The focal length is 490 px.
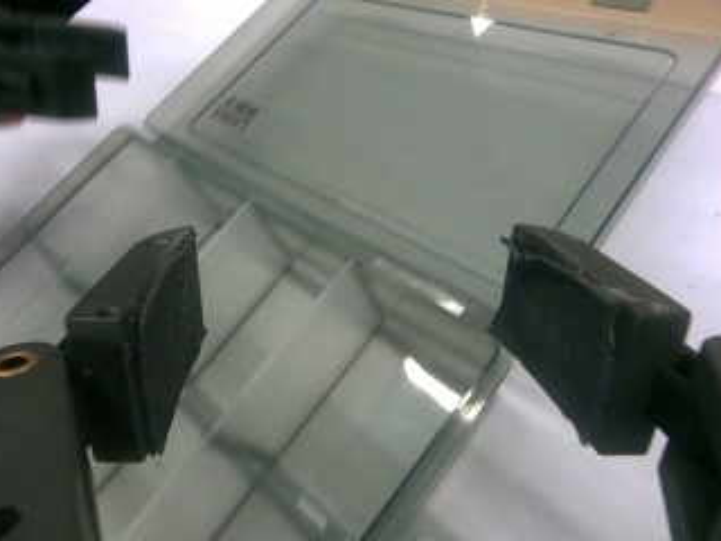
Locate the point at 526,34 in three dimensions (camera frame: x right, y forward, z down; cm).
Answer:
(7.7, 23.5, -11.0)

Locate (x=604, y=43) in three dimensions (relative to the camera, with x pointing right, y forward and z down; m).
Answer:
(0.104, 0.219, -0.097)

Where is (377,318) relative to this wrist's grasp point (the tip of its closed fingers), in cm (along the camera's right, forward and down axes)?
(0.7, 6.2, 1.1)

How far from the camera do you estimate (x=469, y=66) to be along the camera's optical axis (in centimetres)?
23.5

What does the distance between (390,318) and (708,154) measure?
0.409 ft

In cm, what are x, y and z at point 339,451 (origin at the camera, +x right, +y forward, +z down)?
(-0.7, 16.0, 5.9)

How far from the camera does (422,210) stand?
0.200 m

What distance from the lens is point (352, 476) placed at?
0.155 meters

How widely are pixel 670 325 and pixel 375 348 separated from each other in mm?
116

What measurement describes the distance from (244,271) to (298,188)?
0.197 feet

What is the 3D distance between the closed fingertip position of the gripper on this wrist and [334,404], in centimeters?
6.9

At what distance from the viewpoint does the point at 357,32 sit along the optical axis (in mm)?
273

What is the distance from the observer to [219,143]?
258 mm

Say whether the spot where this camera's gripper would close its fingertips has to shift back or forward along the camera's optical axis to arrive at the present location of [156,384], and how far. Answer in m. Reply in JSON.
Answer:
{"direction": "back", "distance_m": 0.036}

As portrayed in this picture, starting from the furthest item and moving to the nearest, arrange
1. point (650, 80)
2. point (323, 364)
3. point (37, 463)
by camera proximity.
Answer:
1. point (650, 80)
2. point (323, 364)
3. point (37, 463)

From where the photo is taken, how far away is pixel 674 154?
0.605 ft

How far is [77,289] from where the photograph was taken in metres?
0.182

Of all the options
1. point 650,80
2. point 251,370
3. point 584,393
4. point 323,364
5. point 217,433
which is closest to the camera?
point 584,393

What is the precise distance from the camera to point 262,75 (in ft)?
0.912

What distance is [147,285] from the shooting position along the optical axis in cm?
7.6

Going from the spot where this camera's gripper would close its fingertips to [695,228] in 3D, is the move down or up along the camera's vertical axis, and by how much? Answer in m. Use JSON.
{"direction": "up", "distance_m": 0.020}

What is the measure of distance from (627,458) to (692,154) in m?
0.111

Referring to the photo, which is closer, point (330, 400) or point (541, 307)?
point (541, 307)

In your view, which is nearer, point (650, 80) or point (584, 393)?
point (584, 393)

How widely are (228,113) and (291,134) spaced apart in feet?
0.162

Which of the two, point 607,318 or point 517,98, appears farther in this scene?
point 517,98

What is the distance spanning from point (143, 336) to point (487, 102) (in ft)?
0.631
